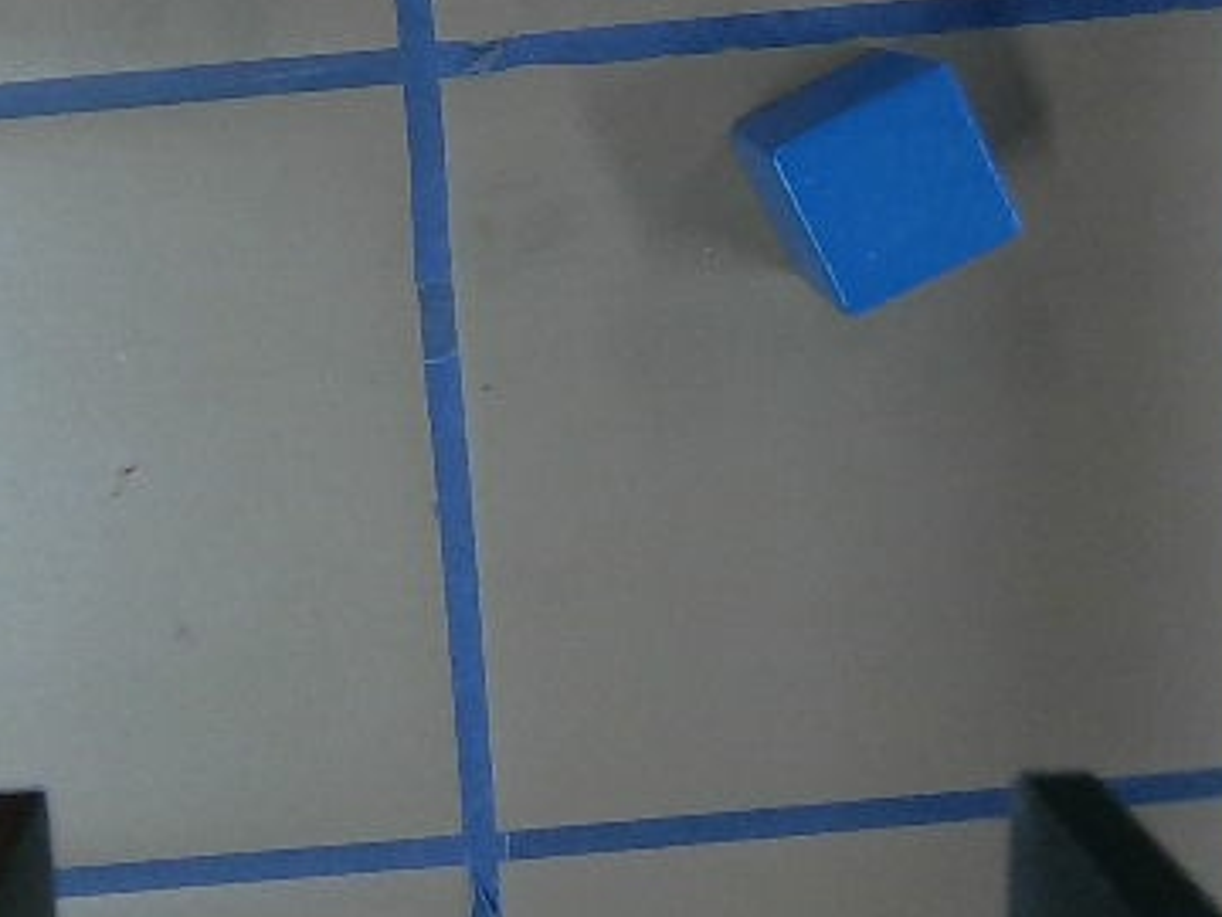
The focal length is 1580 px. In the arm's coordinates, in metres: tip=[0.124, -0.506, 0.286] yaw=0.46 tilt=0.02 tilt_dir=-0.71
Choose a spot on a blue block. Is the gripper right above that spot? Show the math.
Blue block: at (877, 178)
Spot straight below the gripper: (440, 319)
Gap right in the image ~ 0.106 m
Gap up in the image ~ 0.043 m
Image right, in the arm's axes = (cos(yaw), sin(yaw)) = (cos(0.46), sin(0.46)) = (0.896, 0.444)
Image up, in the arm's axes = (-sin(yaw), cos(yaw)) = (-0.444, 0.896)
Move = gap right * image right + gap up * image up = 0.106 * (0.896, 0.444) + 0.043 * (-0.444, 0.896) = (0.076, 0.086) m
Target = tip + move = (0.124, -0.506) + (0.076, 0.086) = (0.200, -0.420) m
Length of the move = sqrt(0.076**2 + 0.086**2) = 0.115 m
Lined up (within 0.02 m)? 0.115 >= 0.02, so no
